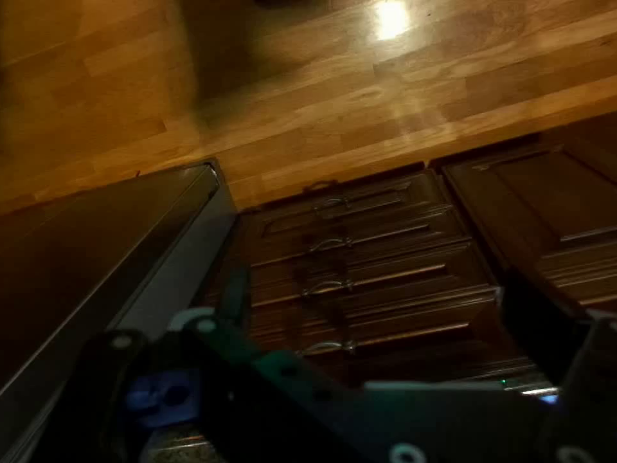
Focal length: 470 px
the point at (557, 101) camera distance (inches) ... 48.8
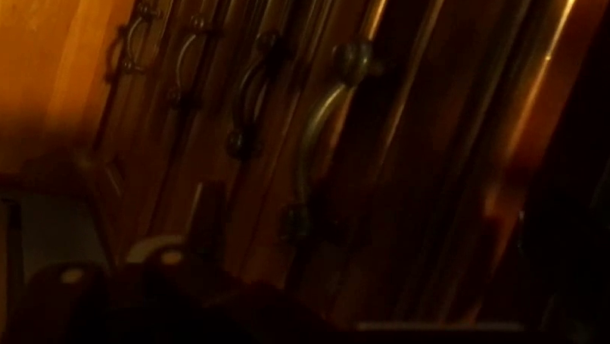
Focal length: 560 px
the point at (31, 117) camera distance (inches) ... 35.6
